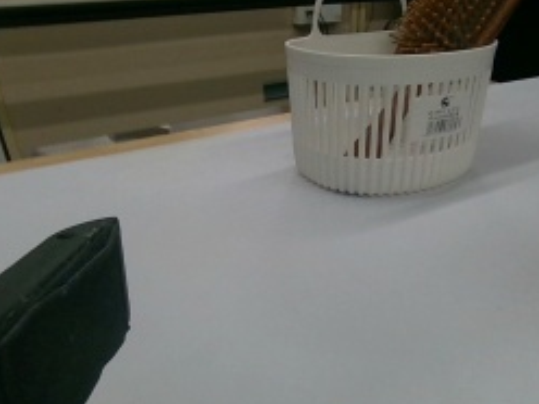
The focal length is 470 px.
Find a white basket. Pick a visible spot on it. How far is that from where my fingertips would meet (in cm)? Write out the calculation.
Where the fingertips would meet: pixel (334, 237), depth ≈ 11.4 cm
White basket: pixel (383, 105), depth ≈ 30.7 cm
Ahead = object depth - fingertip depth = 30.7 - 11.4 = 19.3 cm
Right of the fingertips ≈ 4.9 cm
Down from the fingertips ≈ -7.3 cm
Straight-line distance = √(ahead² + right² + down²) = √(19.3² + 4.9² + (-7.3)²) = 21.2 cm
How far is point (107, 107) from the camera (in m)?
1.395
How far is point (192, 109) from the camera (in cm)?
153.3
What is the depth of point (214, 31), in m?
1.451
